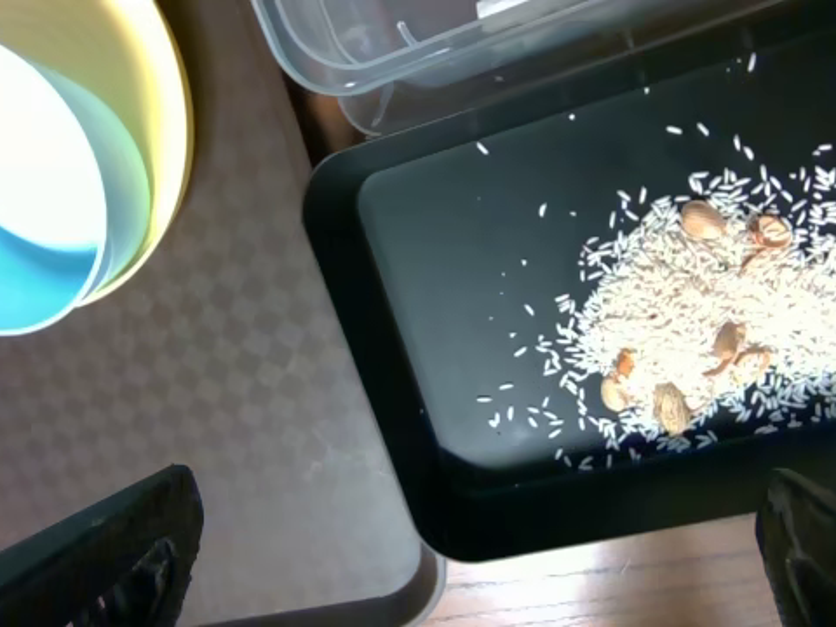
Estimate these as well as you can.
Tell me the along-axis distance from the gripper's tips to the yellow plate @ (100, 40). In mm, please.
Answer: About 199mm.
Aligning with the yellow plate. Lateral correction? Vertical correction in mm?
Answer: Left: 164mm; up: 77mm.
